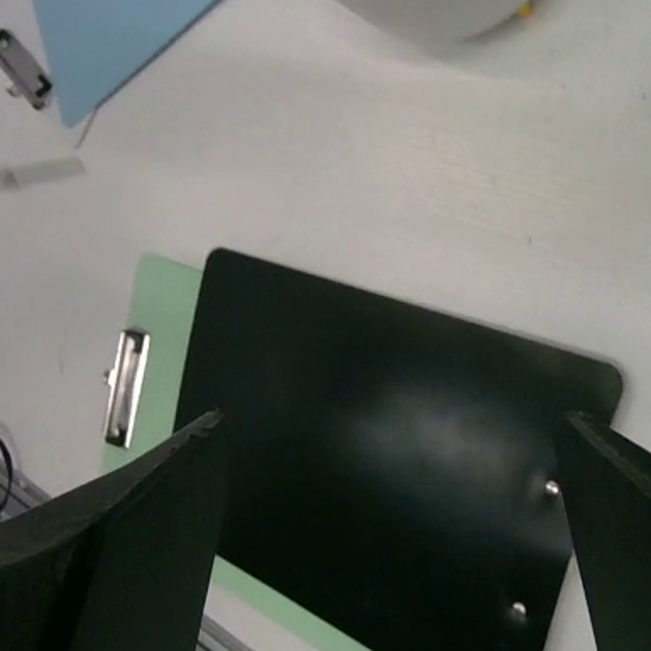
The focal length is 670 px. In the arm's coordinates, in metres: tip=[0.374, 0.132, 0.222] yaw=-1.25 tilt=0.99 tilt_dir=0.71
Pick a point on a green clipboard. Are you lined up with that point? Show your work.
Green clipboard: at (164, 284)
Spot straight below the gripper: (612, 389)
Error right in the picture ≈ -0.337 m
Error up in the picture ≈ 0.075 m
Picture right, in the arm's axes = (cos(yaw), sin(yaw)) = (cos(-1.25), sin(-1.25)) = (0.315, -0.949)
Picture up, in the arm's axes = (-sin(yaw), cos(yaw)) = (0.949, 0.315)
Move = error right × picture right + error up × picture up = -0.337 × (0.315, -0.949) + 0.075 × (0.949, 0.315) = (-0.035, 0.343) m
Goal = tip + move = (0.374, 0.132) + (-0.035, 0.343) = (0.339, 0.475) m
Distance to move = √((-0.035)² + 0.343²) = 0.345 m
Lined up (within 0.02 m)? 0.345 ≥ 0.02, so no
